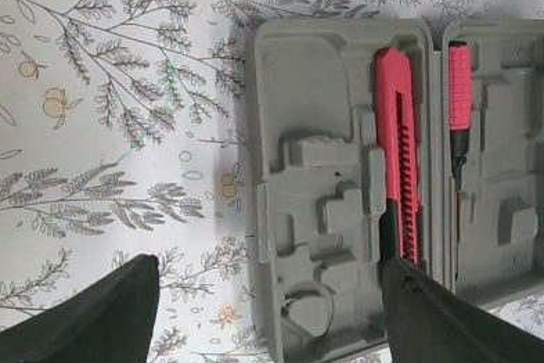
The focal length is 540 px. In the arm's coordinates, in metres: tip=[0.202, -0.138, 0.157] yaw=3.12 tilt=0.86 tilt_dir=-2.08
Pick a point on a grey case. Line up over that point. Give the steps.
Grey case: at (320, 161)
Going straight down, the gripper lands at: (134, 199)
Error right in the image ≈ 0.100 m
Error up in the image ≈ 0.017 m
Image right, in the arm's axes = (cos(yaw), sin(yaw)) = (cos(3.12), sin(3.12)) = (-1.000, 0.022)
Image up, in the arm's axes = (-sin(yaw), cos(yaw)) = (-0.022, -1.000)
Move = error right × image right + error up × image up = 0.100 × (-1.000, 0.022) + 0.017 × (-0.022, -1.000) = (-0.100, -0.015) m
Goal = tip + move = (0.202, -0.138) + (-0.100, -0.015) = (0.102, -0.153) m
Length of the move = √((-0.100)² + (-0.015)²) = 0.101 m
Lined up before moving (within 0.02 m)? 0.101 ≥ 0.02, so no
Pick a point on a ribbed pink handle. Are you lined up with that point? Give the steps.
Ribbed pink handle: at (458, 54)
Going straight down, the gripper lands at: (134, 199)
Error right in the image ≈ 0.199 m
Error up in the image ≈ 0.081 m
Image right, in the arm's axes = (cos(yaw), sin(yaw)) = (cos(3.12), sin(3.12)) = (-1.000, 0.022)
Image up, in the arm's axes = (-sin(yaw), cos(yaw)) = (-0.022, -1.000)
Move = error right × image right + error up × image up = 0.199 × (-1.000, 0.022) + 0.081 × (-0.022, -1.000) = (-0.201, -0.077) m
Goal = tip + move = (0.202, -0.138) + (-0.201, -0.077) = (0.001, -0.215) m
Length of the move = √((-0.201)² + (-0.077)²) = 0.215 m
Lined up (within 0.02 m)? 0.215 ≥ 0.02, so no
